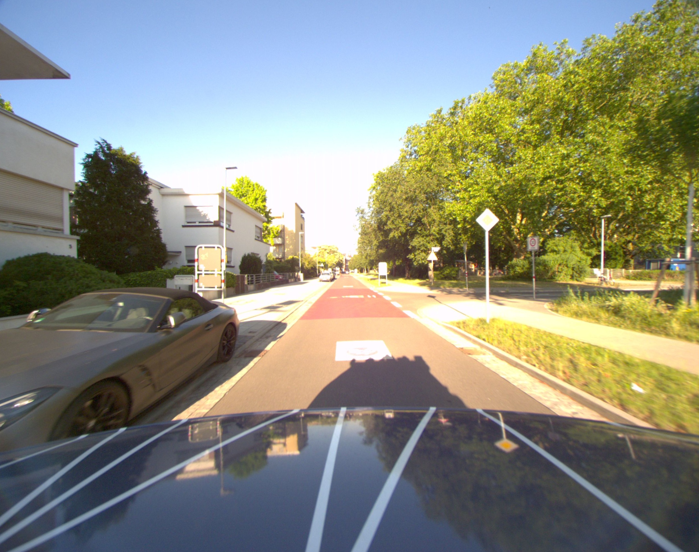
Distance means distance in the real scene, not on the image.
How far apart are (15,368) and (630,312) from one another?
36.3ft

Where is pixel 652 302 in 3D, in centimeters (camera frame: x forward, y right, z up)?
(670, 750, -66)

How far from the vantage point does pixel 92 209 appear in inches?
487

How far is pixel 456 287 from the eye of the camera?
19846mm

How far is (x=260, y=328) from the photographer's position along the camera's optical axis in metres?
7.80

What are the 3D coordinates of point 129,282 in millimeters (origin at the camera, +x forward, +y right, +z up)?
(12997, -11005, -305)

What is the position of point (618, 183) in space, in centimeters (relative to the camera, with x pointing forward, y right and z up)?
(1648, 1646, 568)

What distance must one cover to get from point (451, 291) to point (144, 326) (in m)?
16.1

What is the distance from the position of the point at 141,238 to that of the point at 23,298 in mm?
8069

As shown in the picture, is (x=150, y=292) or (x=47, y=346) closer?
(x=47, y=346)

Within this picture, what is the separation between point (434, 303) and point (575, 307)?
4.89 m

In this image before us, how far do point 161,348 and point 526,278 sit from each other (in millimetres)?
28197

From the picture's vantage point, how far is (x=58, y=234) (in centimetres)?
881

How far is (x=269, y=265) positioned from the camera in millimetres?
28090

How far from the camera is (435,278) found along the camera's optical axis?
2610cm

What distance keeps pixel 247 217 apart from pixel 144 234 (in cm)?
1245

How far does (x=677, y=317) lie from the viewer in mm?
6076

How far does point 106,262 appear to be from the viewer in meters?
12.6

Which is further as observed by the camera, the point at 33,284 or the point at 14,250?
the point at 14,250

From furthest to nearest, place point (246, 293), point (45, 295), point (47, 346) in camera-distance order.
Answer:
point (246, 293), point (45, 295), point (47, 346)

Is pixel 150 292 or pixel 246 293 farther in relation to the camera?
pixel 246 293

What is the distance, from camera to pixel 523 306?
9780mm

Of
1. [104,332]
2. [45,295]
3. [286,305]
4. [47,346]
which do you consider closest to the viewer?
[47,346]
